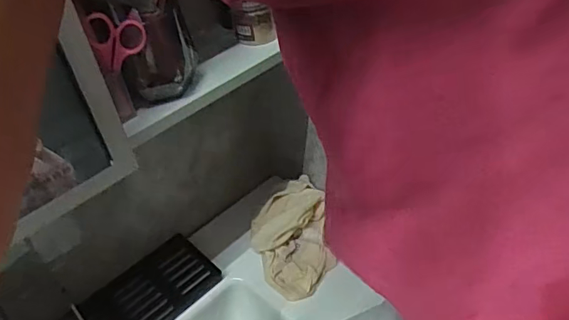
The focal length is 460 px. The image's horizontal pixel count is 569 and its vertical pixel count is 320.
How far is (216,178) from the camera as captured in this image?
30.14 inches

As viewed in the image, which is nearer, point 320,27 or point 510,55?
point 510,55

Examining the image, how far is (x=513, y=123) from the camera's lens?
29.6 cm

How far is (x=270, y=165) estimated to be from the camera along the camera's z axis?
2.670 feet

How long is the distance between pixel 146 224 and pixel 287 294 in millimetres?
230

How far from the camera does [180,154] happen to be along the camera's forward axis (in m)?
0.72

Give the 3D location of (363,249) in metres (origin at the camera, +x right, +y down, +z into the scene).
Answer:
(0.071, 0.081, 0.419)

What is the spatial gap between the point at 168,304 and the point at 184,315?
1.20 inches

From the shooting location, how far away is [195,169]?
29.13 inches

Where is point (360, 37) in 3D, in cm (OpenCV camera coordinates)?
(5.3, -8.6, 32.6)

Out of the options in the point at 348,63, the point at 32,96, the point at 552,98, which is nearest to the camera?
the point at 32,96

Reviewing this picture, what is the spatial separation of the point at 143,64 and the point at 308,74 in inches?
6.99

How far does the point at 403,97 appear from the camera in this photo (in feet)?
1.10

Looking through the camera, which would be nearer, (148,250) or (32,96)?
(32,96)

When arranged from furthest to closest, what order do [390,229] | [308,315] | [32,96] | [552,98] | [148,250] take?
[148,250] → [308,315] → [390,229] → [552,98] → [32,96]

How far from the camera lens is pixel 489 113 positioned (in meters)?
0.30

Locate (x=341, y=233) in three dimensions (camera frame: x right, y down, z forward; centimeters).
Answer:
(5.5, 7.1, 44.8)

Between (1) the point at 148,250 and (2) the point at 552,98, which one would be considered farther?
(1) the point at 148,250

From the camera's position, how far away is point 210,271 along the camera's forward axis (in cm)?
67.8

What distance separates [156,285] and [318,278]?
0.775 feet

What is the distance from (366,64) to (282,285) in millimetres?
408

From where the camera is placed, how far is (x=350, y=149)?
1.233 ft

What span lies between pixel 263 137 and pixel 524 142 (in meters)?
0.54
